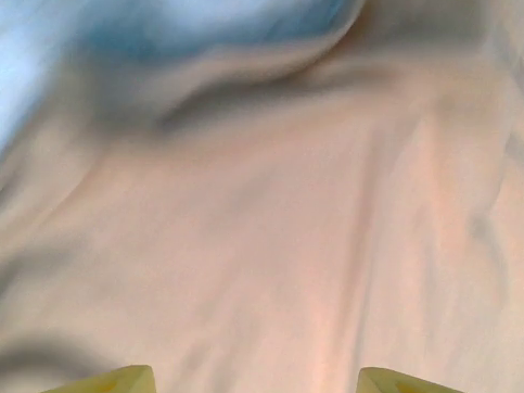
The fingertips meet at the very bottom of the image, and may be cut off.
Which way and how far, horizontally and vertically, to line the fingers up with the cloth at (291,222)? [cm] right by 1.4cm, then up by 0.0cm
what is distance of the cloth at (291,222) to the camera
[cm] 16.8cm
